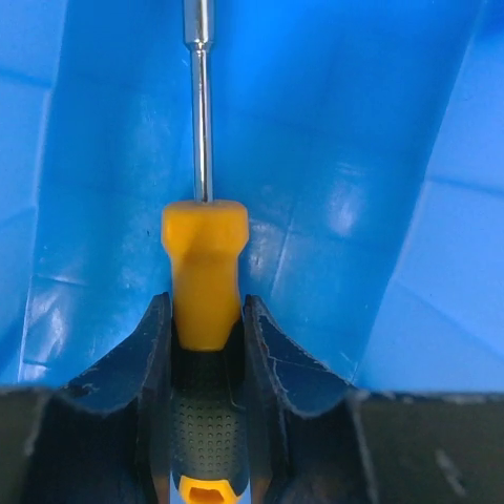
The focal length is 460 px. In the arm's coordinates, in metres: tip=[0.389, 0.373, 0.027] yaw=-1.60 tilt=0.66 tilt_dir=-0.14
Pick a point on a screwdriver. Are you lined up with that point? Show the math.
Screwdriver: pixel (205, 221)
Where the gripper would land if it went straight down: (212, 304)
Gap right in the image ≈ -0.003 m
Gap up in the image ≈ 0.031 m
Image right, in the arm's axes = (cos(yaw), sin(yaw)) = (cos(-1.60), sin(-1.60)) = (-0.029, -1.000)
Image up, in the arm's axes = (-sin(yaw), cos(yaw)) = (1.000, -0.029)
Move = gap right × image right + gap up × image up = -0.003 × (-0.029, -1.000) + 0.031 × (1.000, -0.029) = (0.031, 0.002) m
New position = tip + move = (0.389, 0.373) + (0.031, 0.002) = (0.420, 0.375) m
Length of the move = √(0.031² + 0.002²) = 0.031 m
Lined up (within 0.02 m)? 0.031 ≥ 0.02, so no
